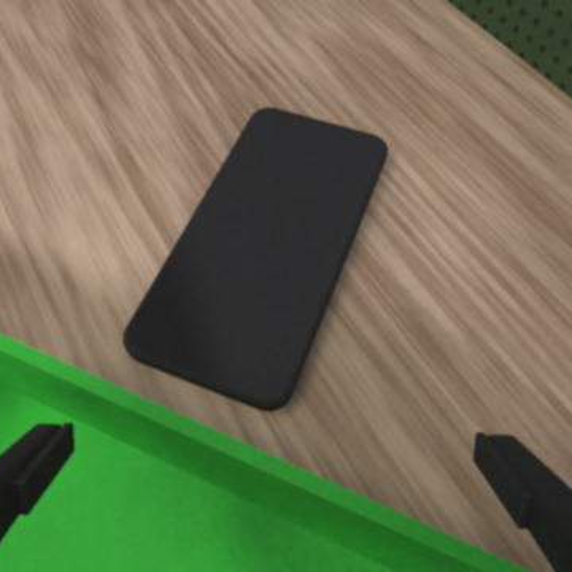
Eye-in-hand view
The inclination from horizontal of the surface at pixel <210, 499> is 0°.
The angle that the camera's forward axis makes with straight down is 30°.
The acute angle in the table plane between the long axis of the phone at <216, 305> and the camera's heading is 20°.
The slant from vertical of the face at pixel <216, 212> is 90°.
